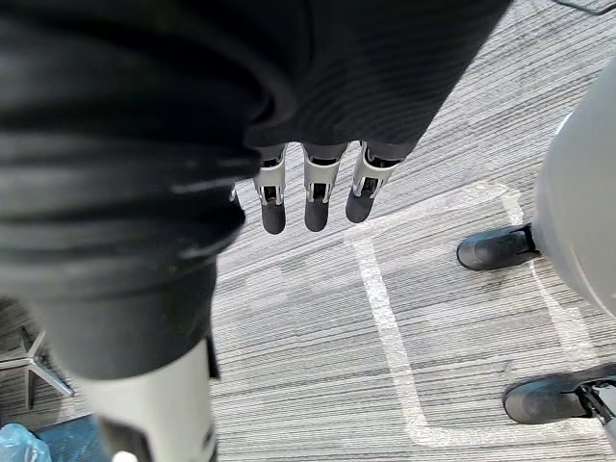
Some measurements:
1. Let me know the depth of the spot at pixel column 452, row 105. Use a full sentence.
The spot at pixel column 452, row 105 sits 54.2 centimeters from the camera.
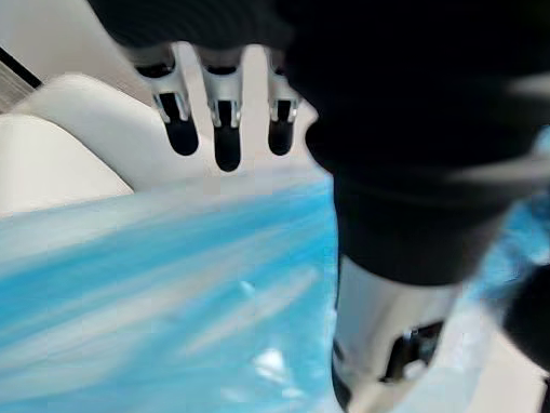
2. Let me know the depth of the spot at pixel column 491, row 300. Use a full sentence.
The spot at pixel column 491, row 300 sits 13.1 centimeters from the camera.
